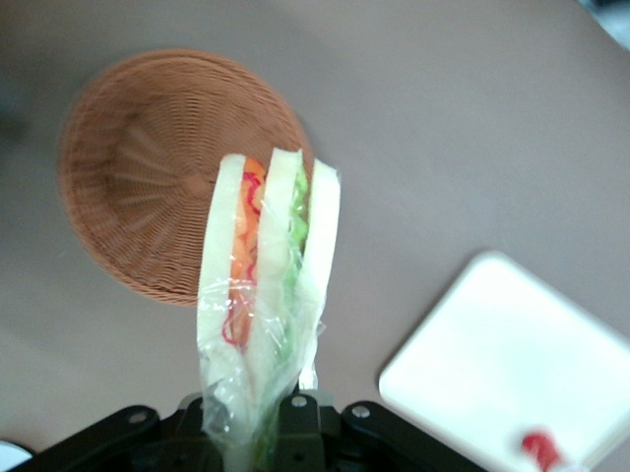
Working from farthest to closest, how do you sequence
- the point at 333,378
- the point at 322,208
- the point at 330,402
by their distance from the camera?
the point at 333,378 > the point at 322,208 > the point at 330,402

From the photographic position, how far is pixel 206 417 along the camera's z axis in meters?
0.11

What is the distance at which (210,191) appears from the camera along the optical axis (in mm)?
486

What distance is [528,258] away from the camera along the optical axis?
52.3 cm

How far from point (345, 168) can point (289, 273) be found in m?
0.37

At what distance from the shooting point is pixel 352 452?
104 millimetres

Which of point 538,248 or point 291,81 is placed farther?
point 538,248

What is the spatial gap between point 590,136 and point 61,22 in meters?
0.66

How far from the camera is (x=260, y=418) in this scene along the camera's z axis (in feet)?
0.35

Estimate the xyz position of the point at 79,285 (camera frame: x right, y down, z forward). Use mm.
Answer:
(-330, 62, 525)

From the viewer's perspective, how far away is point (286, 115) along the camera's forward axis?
0.42 metres

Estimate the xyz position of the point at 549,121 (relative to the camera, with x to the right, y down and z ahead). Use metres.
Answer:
(0.292, -0.151, 0.478)

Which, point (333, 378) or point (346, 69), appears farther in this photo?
point (333, 378)

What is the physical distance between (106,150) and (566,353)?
2.263 feet

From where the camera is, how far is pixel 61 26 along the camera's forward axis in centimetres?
44.4

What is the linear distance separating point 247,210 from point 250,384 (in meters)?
0.06

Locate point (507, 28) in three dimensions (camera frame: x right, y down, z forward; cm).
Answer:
(22.5, -25.3, 45.1)

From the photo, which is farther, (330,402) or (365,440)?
(330,402)

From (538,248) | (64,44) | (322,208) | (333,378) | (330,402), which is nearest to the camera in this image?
(330,402)

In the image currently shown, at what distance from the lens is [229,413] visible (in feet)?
0.35

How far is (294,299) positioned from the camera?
13.3 cm

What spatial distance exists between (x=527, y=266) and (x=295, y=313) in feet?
1.62
